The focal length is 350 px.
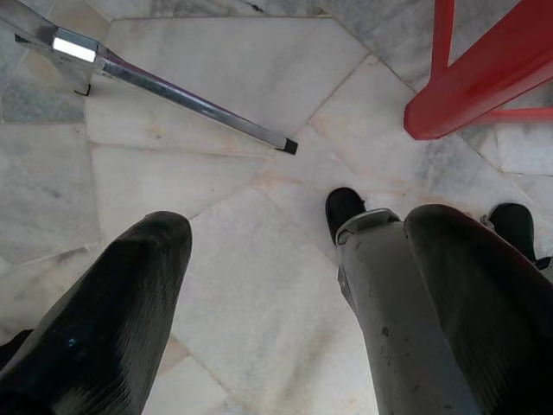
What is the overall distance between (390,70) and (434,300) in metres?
0.606

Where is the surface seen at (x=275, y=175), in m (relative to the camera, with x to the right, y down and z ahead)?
(-0.009, -0.056, 0.637)

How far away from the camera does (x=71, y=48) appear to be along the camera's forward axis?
0.320 metres

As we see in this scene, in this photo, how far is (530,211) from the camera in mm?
613

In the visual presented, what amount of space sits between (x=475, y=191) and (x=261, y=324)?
0.455 m

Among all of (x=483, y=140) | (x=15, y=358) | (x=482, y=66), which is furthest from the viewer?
(x=483, y=140)

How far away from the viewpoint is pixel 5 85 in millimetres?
665

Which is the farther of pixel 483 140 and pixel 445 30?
pixel 483 140

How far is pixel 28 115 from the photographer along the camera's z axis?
26.16 inches

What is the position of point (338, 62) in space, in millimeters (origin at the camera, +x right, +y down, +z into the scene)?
(103, -255, 620)

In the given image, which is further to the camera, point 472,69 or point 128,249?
point 472,69

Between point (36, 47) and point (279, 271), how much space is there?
476 millimetres

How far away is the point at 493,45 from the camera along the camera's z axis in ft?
1.214

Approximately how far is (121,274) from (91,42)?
0.350 metres

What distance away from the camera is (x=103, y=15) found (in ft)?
2.105

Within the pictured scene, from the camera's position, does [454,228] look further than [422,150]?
No

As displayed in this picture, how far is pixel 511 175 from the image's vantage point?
612mm

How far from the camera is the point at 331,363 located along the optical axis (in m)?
0.647

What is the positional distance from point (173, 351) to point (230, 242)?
238mm

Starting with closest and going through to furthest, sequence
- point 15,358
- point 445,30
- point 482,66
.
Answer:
point 15,358 < point 482,66 < point 445,30

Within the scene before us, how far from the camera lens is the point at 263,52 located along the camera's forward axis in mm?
627

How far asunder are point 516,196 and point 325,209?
335mm

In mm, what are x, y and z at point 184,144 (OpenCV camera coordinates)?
(-176, -113, 643)
